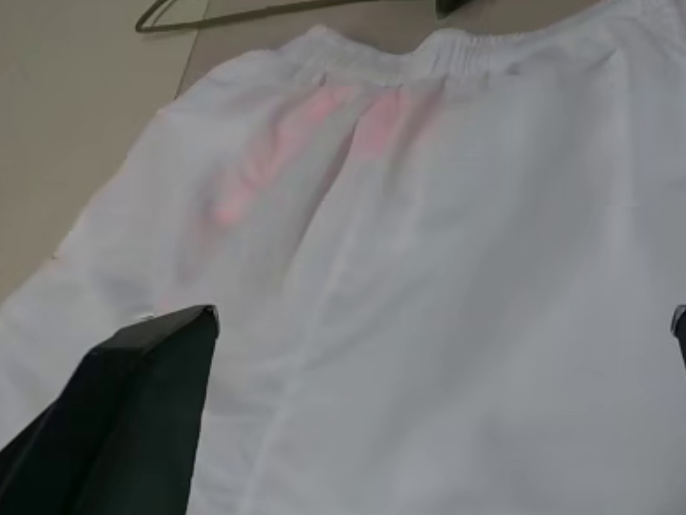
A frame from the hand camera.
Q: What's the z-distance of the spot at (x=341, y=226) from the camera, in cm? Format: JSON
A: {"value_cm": 29.4}
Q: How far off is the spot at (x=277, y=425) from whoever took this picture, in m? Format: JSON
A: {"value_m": 0.263}
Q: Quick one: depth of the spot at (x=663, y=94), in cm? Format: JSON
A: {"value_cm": 24.2}
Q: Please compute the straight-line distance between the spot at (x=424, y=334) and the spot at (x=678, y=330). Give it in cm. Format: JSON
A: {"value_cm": 14.7}
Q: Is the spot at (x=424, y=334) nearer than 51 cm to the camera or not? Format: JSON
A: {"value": true}
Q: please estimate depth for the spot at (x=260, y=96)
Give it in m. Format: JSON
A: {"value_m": 0.372}
